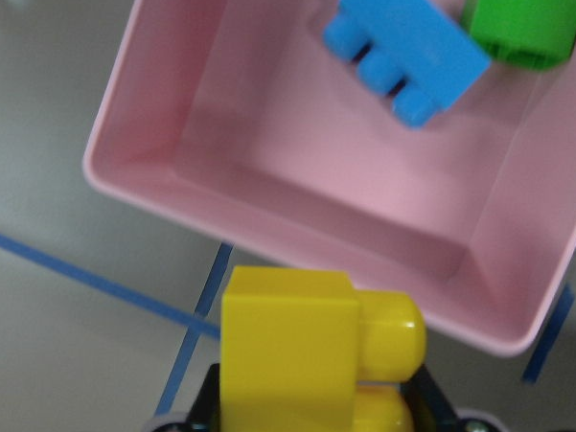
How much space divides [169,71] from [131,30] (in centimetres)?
5.1

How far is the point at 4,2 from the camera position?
31.3cm

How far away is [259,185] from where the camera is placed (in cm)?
30.8

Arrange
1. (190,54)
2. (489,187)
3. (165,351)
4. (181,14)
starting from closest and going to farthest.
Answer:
(181,14)
(190,54)
(489,187)
(165,351)

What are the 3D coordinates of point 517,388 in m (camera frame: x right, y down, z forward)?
(0.161, 0.122, 0.312)

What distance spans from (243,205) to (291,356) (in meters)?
0.197

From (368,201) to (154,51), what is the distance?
16.3cm

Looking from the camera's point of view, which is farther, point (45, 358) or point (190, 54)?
point (45, 358)

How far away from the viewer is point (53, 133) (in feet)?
1.040

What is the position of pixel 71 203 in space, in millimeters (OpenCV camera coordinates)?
(-156, -9, 320)

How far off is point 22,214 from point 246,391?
0.905ft

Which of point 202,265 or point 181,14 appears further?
point 202,265

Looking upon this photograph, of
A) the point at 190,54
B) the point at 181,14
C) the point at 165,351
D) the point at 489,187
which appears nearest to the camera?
the point at 181,14

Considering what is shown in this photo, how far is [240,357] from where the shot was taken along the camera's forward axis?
119 millimetres

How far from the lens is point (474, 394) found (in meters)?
0.314

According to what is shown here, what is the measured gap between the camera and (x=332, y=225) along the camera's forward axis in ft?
1.008

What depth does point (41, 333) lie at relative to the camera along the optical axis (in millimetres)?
327

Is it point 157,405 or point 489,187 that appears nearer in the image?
point 489,187

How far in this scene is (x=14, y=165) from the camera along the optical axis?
32.0 centimetres

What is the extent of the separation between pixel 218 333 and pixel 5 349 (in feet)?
0.534

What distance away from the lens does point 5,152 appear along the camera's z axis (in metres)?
0.320

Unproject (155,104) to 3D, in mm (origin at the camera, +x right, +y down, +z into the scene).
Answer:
(-80, -68, 270)

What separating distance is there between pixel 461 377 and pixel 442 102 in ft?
0.628
